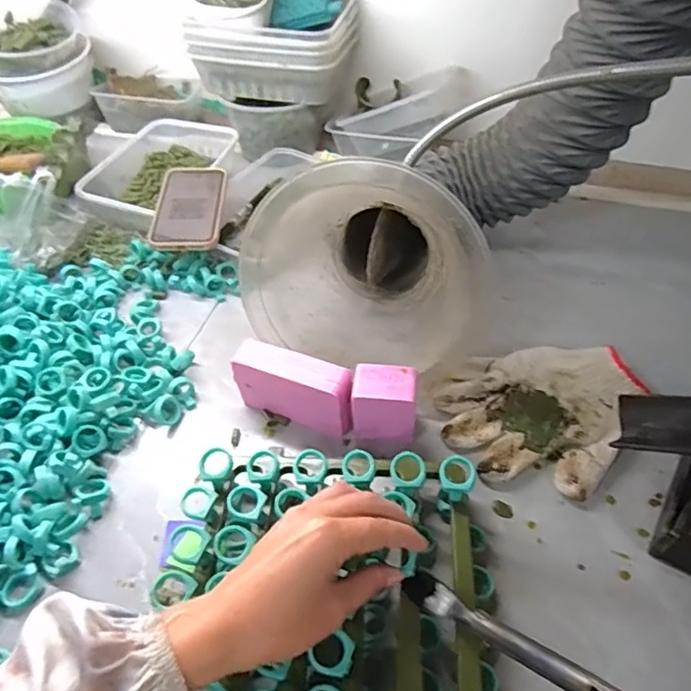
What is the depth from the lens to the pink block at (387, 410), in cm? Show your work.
Edge pixels: (390, 365), (390, 446)
True span across the view ~ 7.2 cm
Span in pixels = 446 - 365 = 81 px
Focal length ~ 560 px
Depth = focal length * true span / span in pixels = 560 * 7.2 / 81 = 49.8 cm
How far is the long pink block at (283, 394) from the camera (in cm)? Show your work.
Edge pixels: (231, 366), (350, 406)
True span across the view ~ 11.5 cm
Span in pixels = sqrt((350 - 231)**2 + (406 - 366)**2) = 126 px
Depth = focal length * true span / span in pixels = 560 * 11.5 / 126 = 51.1 cm
